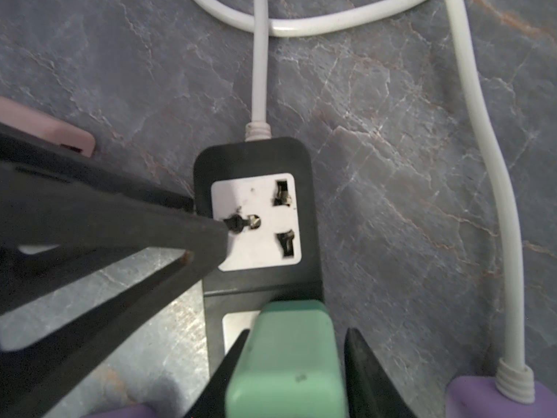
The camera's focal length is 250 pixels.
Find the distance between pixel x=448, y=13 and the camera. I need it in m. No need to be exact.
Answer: I'd estimate 0.11 m.
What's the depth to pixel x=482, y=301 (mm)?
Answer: Around 117 mm.
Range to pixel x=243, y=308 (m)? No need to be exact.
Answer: It's about 0.10 m away.
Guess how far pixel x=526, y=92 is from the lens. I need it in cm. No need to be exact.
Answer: 11 cm from the camera.
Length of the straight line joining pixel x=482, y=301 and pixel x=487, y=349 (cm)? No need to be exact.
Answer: 2 cm or so.
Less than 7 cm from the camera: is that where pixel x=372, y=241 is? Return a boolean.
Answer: False
